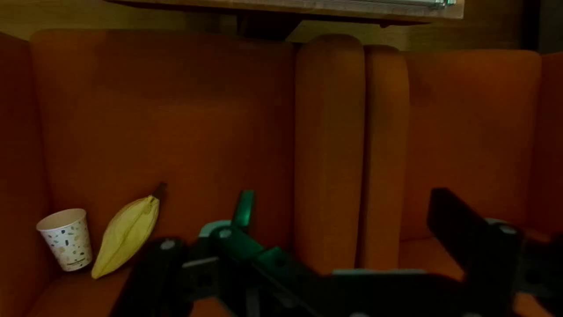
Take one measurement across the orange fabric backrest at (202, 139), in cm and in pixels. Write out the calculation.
Actual size ≈ 55.7 cm
Endpoints: (44, 139), (293, 139)
Size in the image = 293 - 44 = 249 px
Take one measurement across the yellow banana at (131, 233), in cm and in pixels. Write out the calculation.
Actual size ≈ 8.8 cm
Endpoints: (113, 218), (144, 243)
Size in the image = √((144 - 113)² + (243 - 218)²) = 40 px
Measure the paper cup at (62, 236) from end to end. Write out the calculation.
Actual size ≈ 13.2 cm
Endpoints: (59, 211), (68, 271)
Size in the image = √((68 - 59)² + (271 - 211)²) = 61 px
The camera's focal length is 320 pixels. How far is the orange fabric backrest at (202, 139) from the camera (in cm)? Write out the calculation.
Distance from the camera = focal length · actual size / size in the image = 320 · 55.7 / 249 = 71.6 cm
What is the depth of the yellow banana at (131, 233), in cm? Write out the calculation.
Distance from the camera = focal length · actual size / size in the image = 320 · 8.8 / 40 = 70.4 cm
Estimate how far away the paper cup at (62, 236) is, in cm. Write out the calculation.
Distance from the camera = focal length · actual size / size in the image = 320 · 13.2 / 61 = 69.2 cm
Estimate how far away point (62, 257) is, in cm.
68.7
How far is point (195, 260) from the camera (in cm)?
11.0
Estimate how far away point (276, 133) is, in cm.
79.9
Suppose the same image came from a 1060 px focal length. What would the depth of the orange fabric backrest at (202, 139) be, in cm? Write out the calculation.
Distance from the camera = focal length · actual size / size in the image = 1060 · 55.7 / 249 = 237.1 cm
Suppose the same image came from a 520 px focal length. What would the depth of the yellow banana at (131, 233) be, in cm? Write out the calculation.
Distance from the camera = focal length · actual size / size in the image = 520 · 8.8 / 40 = 114.4 cm
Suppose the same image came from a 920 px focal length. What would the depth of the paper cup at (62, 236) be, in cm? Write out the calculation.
Distance from the camera = focal length · actual size / size in the image = 920 · 13.2 / 61 = 199.1 cm
